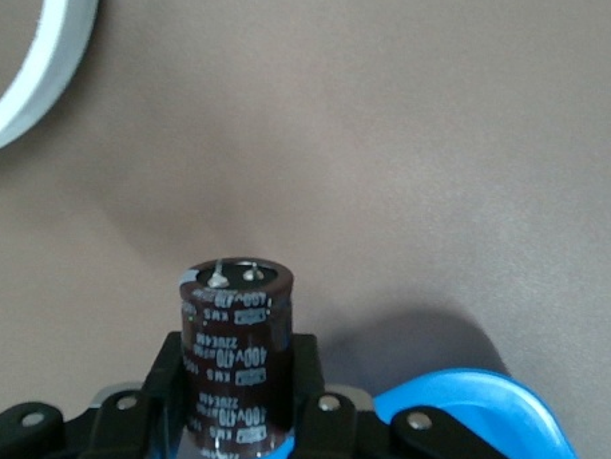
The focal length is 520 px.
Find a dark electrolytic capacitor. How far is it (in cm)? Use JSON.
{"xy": [237, 299], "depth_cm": 12.3}
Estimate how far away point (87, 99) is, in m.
0.200
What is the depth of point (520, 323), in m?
0.206
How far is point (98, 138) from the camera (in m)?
0.203
